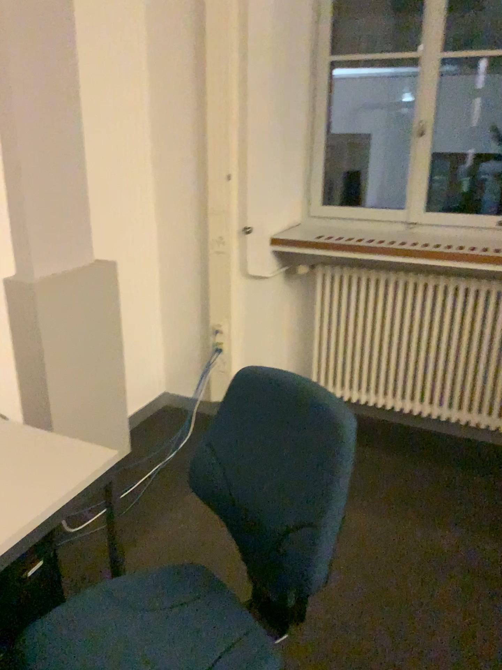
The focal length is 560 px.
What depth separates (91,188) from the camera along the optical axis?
8.03 feet

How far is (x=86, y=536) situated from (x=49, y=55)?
1831 mm

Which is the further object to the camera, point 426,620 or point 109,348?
point 109,348

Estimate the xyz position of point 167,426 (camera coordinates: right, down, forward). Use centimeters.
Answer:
(-44, 52, 293)

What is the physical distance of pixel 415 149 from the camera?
2736 mm

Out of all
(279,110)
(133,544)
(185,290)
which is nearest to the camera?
(133,544)

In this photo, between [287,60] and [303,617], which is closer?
[303,617]

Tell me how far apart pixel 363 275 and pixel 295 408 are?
1.83 m

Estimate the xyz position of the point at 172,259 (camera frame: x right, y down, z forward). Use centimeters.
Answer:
(-40, -36, 289)

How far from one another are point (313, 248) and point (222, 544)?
1.43 m

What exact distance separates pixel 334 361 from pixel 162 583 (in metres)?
1.92

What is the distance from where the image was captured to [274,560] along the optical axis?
3.66 feet

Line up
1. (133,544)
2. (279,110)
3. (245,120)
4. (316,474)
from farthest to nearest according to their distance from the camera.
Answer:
(279,110) → (245,120) → (133,544) → (316,474)

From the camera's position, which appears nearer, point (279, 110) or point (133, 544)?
point (133, 544)

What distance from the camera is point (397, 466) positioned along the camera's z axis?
2641mm

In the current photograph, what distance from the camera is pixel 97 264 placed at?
2.41 meters

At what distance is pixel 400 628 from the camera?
177cm

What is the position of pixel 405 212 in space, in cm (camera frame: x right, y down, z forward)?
(80, -59, 285)

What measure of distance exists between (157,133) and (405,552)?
84.6 inches

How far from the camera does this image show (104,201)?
256 centimetres

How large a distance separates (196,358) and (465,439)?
1476 mm

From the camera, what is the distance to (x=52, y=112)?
2098 mm

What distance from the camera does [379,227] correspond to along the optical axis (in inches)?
111
